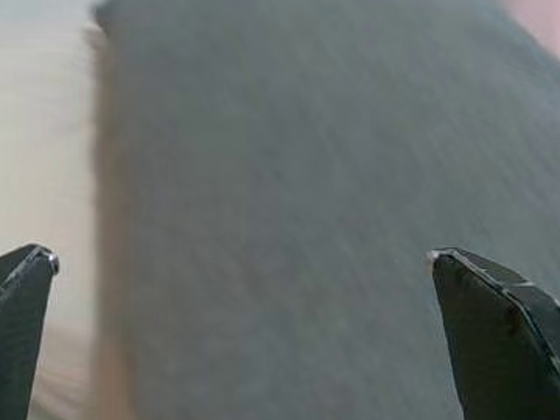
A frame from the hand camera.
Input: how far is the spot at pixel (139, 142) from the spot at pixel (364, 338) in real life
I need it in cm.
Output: About 17.7 centimetres
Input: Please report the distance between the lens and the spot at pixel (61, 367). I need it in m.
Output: About 0.336 metres
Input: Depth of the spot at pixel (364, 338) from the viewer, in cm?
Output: About 25.6 centimetres
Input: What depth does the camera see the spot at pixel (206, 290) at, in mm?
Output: About 280 millimetres
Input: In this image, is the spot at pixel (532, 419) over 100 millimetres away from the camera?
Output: No
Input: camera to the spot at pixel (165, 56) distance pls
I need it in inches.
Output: About 15.3 inches
